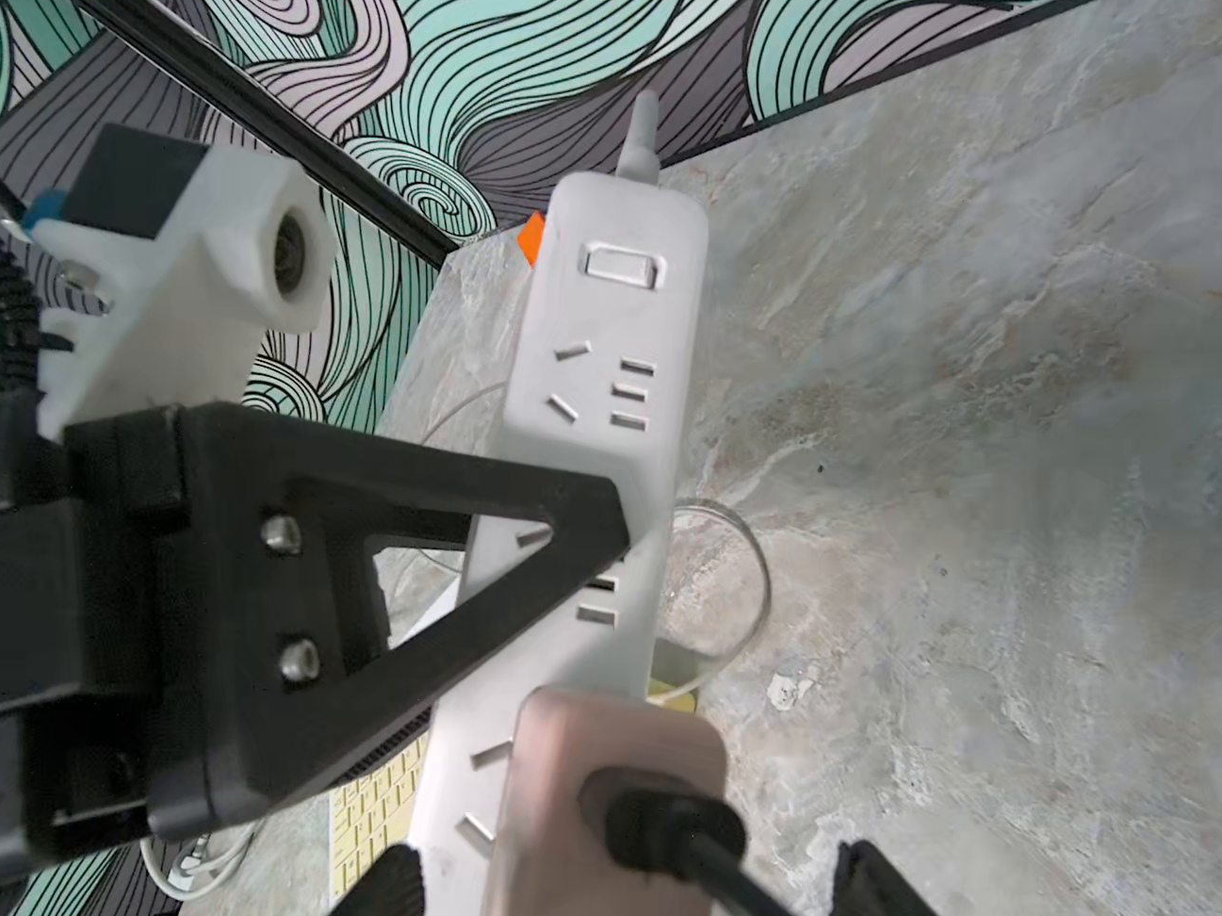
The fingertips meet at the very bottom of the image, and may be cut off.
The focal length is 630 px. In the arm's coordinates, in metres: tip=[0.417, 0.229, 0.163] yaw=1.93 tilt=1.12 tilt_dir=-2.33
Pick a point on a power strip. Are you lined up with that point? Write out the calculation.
Power strip: pixel (604, 370)
Spot straight below the gripper: (618, 878)
Gap right in the image ≈ -0.008 m
Gap up in the image ≈ 0.096 m
Image right, in the arm's axes = (cos(yaw), sin(yaw)) = (cos(1.93), sin(1.93)) = (-0.352, 0.936)
Image up, in the arm's axes = (-sin(yaw), cos(yaw)) = (-0.936, -0.352)
Move = gap right × image right + gap up × image up = -0.008 × (-0.352, 0.936) + 0.096 × (-0.936, -0.352) = (-0.087, -0.041) m
Target = tip + move = (0.417, 0.229) + (-0.087, -0.041) = (0.330, 0.188) m
Distance to move = √((-0.087)² + (-0.041)²) = 0.096 m
Lined up (within 0.02 m)? 0.096 ≥ 0.02, so no
